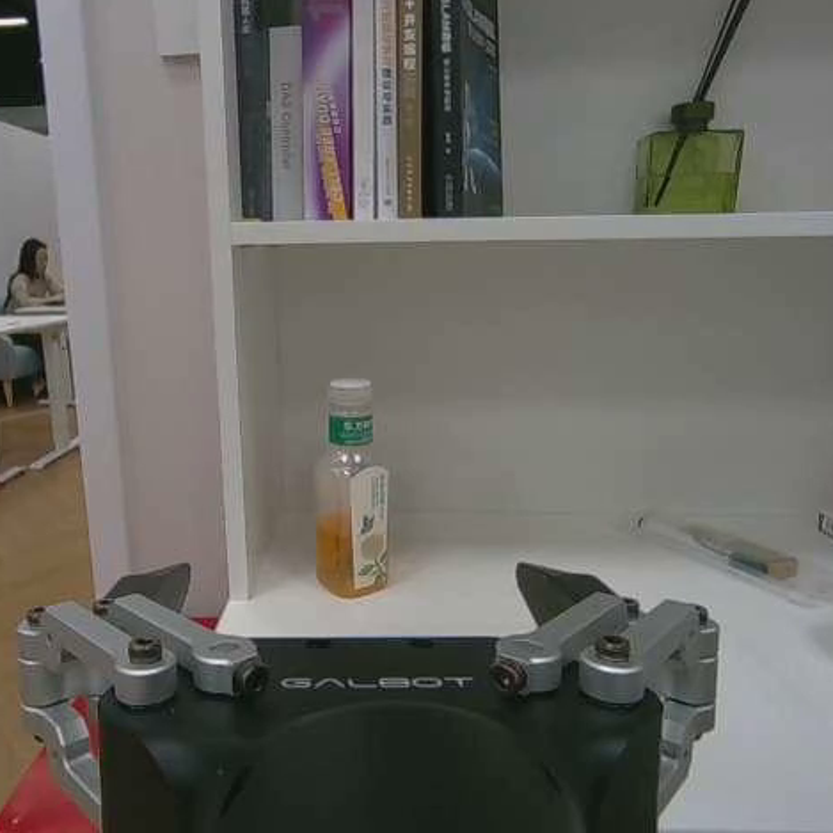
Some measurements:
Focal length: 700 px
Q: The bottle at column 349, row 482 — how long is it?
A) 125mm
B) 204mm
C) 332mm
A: B
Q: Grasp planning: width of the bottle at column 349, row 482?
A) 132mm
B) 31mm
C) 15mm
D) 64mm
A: D
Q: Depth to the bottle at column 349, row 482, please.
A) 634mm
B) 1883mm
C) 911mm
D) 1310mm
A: A
